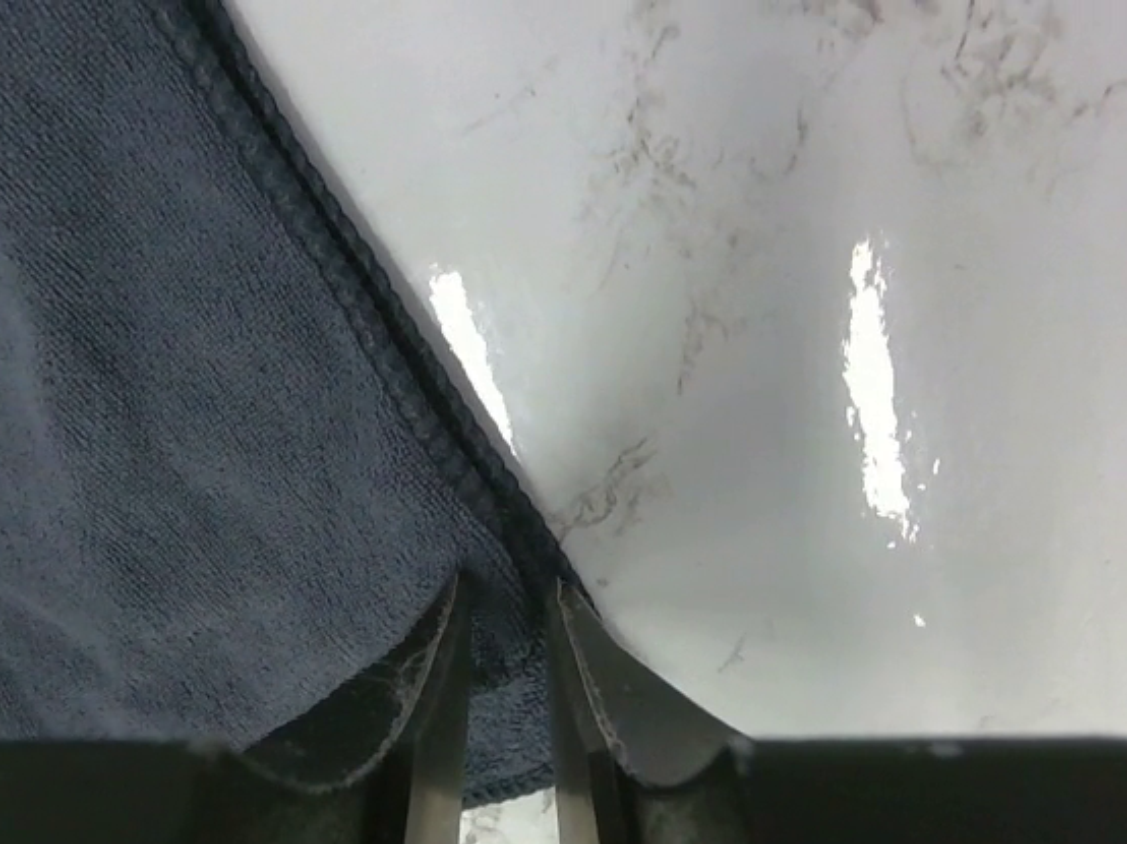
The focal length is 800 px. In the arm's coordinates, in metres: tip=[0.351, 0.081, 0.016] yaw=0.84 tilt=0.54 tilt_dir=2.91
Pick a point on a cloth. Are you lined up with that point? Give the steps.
Cloth: at (182, 472)
Going straight down, the gripper lands at: (509, 593)
Error right in the image: about -0.068 m
Error up in the image: about 0.019 m
Image right, in the arm's axes = (cos(yaw), sin(yaw)) = (cos(0.84), sin(0.84)) = (0.667, 0.745)
Image up, in the arm's axes = (-sin(yaw), cos(yaw)) = (-0.745, 0.667)
Move = error right * image right + error up * image up = -0.068 * (0.667, 0.745) + 0.019 * (-0.745, 0.667) = (-0.060, -0.038) m
Target = tip + move = (0.351, 0.081) + (-0.060, -0.038) = (0.291, 0.043) m
Length of the move = sqrt((-0.060)^2 + (-0.038)^2) = 0.071 m
Lined up (within 0.02 m)? 0.071 >= 0.02, so no
